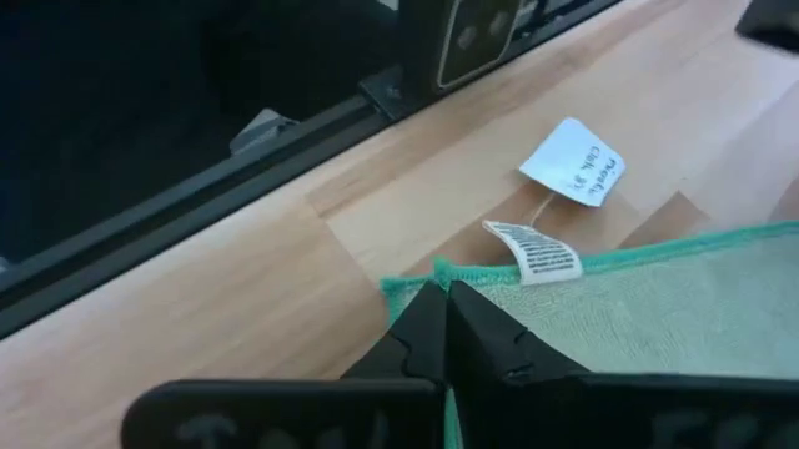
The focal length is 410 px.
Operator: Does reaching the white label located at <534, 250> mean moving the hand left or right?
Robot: Right
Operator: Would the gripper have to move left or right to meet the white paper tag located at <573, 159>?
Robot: Right
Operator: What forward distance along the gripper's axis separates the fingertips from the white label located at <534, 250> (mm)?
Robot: 36 mm
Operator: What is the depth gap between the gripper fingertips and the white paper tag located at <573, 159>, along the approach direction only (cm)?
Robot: 7.9 cm
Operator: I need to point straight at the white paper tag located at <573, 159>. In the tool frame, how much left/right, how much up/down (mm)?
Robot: 64 mm right, 21 mm up
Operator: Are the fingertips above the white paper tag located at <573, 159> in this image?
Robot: No
